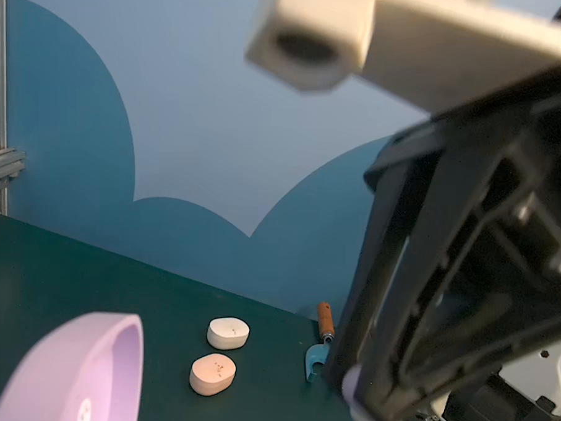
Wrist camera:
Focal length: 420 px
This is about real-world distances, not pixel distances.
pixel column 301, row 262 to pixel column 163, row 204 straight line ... 25.6 cm
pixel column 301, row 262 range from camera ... 72.9 cm
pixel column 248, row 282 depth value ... 74.4 cm
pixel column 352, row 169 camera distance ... 67.9 cm
